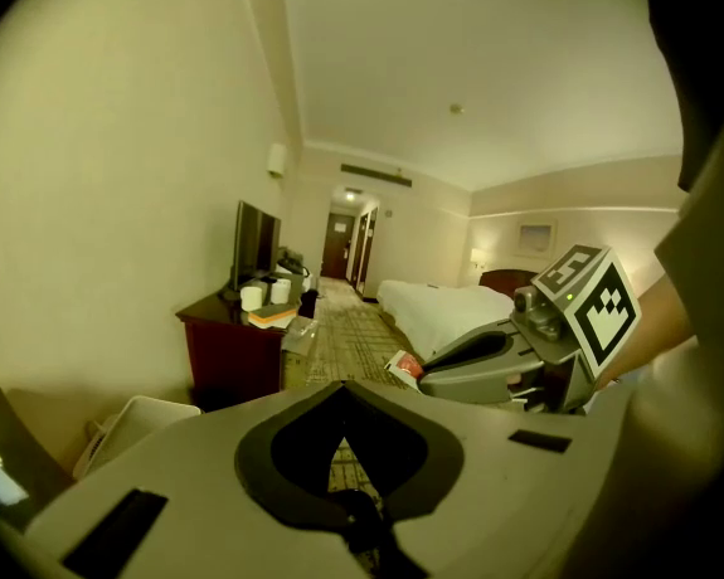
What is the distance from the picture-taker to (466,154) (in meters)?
2.587

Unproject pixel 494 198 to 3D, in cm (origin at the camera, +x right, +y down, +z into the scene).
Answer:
(282.5, -188.2, 339.8)

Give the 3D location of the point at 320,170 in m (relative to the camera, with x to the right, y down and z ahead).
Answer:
(-0.732, -2.207, 3.093)

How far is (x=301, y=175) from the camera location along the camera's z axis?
9.848 ft

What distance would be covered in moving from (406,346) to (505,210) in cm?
332.8

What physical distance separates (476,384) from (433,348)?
5.194ft

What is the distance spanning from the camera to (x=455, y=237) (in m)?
4.015

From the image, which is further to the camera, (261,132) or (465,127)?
(465,127)

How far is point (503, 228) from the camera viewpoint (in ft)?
10.475

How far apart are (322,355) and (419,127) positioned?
10.607 ft

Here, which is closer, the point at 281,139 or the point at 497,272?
the point at 281,139

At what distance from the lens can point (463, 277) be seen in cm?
404.2

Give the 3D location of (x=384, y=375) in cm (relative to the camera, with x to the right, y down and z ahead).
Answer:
(20.6, 75.2, 158.8)

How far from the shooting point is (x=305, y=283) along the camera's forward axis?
7.446ft

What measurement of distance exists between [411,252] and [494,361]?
3.889m

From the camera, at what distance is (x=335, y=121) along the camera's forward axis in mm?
2251

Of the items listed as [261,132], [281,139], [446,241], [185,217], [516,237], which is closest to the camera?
[185,217]

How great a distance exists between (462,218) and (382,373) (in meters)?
3.993

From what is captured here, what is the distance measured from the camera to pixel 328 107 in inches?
75.67

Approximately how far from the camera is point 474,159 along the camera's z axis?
8.770ft

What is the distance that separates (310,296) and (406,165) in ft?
10.749

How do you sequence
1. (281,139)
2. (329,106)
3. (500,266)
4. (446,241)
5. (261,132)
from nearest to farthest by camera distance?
1. (261,132)
2. (281,139)
3. (329,106)
4. (500,266)
5. (446,241)

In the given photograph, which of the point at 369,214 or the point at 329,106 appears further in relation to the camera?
the point at 369,214
